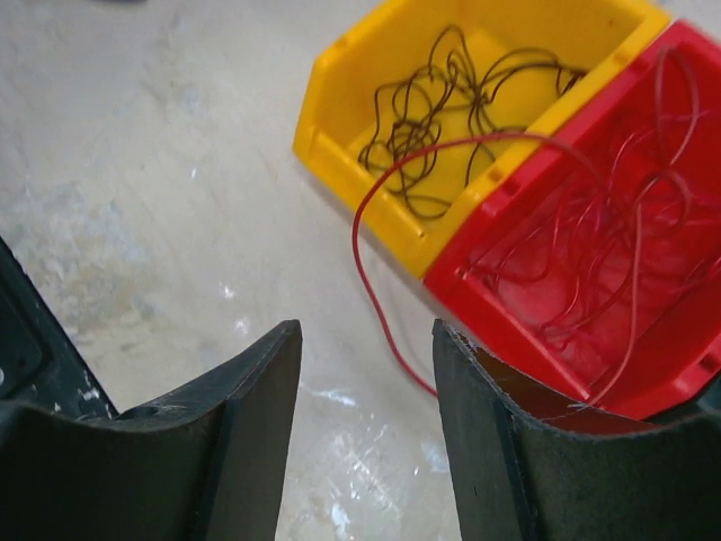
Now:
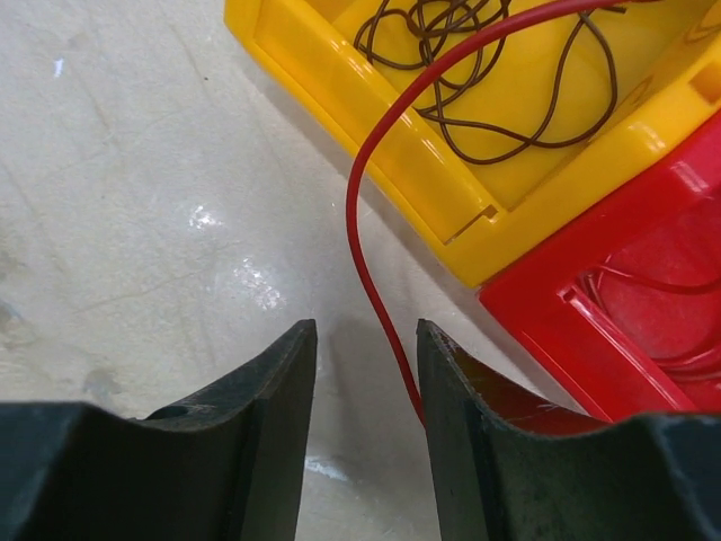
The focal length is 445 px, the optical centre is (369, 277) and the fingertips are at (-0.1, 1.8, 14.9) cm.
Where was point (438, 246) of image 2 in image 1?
[401, 257]
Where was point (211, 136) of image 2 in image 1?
[278, 209]
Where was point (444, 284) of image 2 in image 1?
[410, 285]
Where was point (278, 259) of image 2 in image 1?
[315, 275]
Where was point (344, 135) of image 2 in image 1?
[352, 204]
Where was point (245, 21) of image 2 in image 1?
[303, 151]
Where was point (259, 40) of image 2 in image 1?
[310, 159]
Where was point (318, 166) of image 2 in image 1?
[339, 223]
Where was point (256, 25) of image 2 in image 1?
[308, 152]
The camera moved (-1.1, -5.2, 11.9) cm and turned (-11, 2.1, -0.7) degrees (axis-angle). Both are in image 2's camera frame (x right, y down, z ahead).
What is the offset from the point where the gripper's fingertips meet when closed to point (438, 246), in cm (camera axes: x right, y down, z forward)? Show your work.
In image 1: (401, 257)
Lens distortion: small
Corrected for the turn = (401, 257) rotated by (11, -2.1, 0.7) degrees = (386, 170)
Disparity in y = 170 - 246 = -76 px
Pixels from centre = 170 - 277 = -107 px
Depth = (focal length * move down - pixels from centre * move ahead) / disparity = (445 * (-5.2) - (-107) * 11.9) / (-76) = (-2314 - (-1273.3)) / (-76) = -1040.7 / (-76) = 13.7 cm
Right of the camera = (x - centre x) * depth / focal length = (438 - 369) * 13.7 / 445 = 2.1 cm
Down from the camera = (y - centre y) * depth / focal length = (246 - 277) * 13.7 / 445 = -1.0 cm
From the fingertips = (right, down, depth) - fingertips = (2.1, -1.0, 13.7) - (-0.1, 1.8, 14.9) = (2.2, -2.8, -1.2) cm
Is that point where the fingertips would close? no
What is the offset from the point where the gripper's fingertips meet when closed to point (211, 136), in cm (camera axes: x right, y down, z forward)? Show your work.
In image 1: (278, 209)
Lens distortion: small
Corrected for the turn = (278, 209) rotated by (11, -2.1, 0.7) degrees = (257, 115)
Disparity in x = 257 - 211 = 46 px
Pixels from centre = 257 - 369 = -112 px
Depth = (focal length * move right - pixels from centre * move ahead) / disparity = (445 * (-1.1) - (-112) * 11.9) / 46 = (-489.5 - (-1332.8)) / 46 = 843.3 / 46 = 18.3 cm
Right of the camera = (x - centre x) * depth / focal length = (211 - 369) * 18.3 / 445 = -6.5 cm
Down from the camera = (y - centre y) * depth / focal length = (136 - 277) * 18.3 / 445 = -5.8 cm
From the fingertips = (right, down, depth) - fingertips = (-6.5, -5.8, 18.3) - (-0.1, 1.8, 14.9) = (-6.4, -7.6, 3.4) cm
Is that point where the fingertips would close? no
